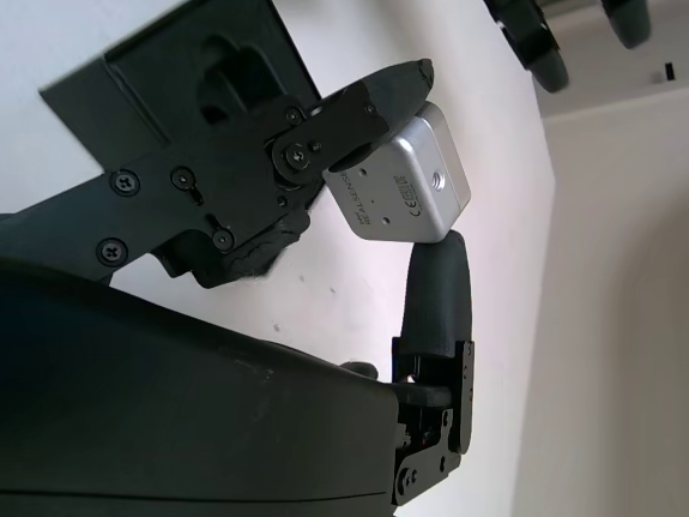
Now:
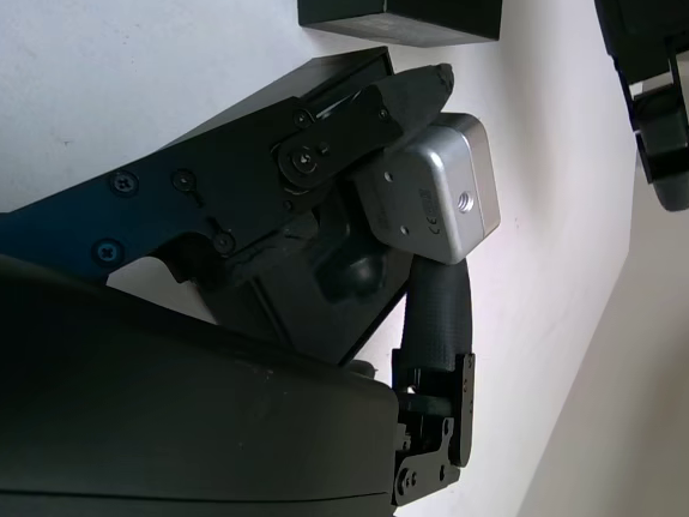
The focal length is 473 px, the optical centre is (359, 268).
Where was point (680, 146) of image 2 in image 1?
[537, 27]
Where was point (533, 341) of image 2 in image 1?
[479, 263]
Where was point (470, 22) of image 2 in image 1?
out of view
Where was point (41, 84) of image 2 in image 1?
out of view
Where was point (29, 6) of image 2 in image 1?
out of view
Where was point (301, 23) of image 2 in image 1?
out of view
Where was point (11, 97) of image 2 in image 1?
out of view
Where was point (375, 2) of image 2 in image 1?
out of view
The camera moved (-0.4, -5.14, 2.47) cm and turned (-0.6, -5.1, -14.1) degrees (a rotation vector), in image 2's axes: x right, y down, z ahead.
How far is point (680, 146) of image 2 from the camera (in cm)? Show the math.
Same point in image 1: (537, 27)
Lens distortion: small
Without the rotation = (537, 27) rotated by (0.6, 5.1, 14.1) degrees = (645, 68)
Disparity in y = 68 - 146 = -78 px
Pixels from centre = 68 - 268 = -200 px
Depth = (focal length * move down - pixels from centre * move ahead) / disparity = (473 * (-5.14) - (-200) * 2.47) / (-78) = (-2431.22 - (-494)) / (-78) = -1937.22 / (-78) = 24.8 cm
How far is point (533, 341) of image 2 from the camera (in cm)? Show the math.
Same point in image 1: (479, 263)
Lens distortion: small
Without the rotation = (479, 263) rotated by (0.6, 5.1, 14.1) degrees = (523, 293)
Disparity in y = 293 - 341 = -48 px
Pixels from centre = 293 - 268 = 25 px
Depth = (focal length * move down - pixels from centre * move ahead) / disparity = (473 * (-5.14) - 25 * 2.47) / (-48) = (-2431.22 - 61.75) / (-48) = -2492.97 / (-48) = 51.9 cm
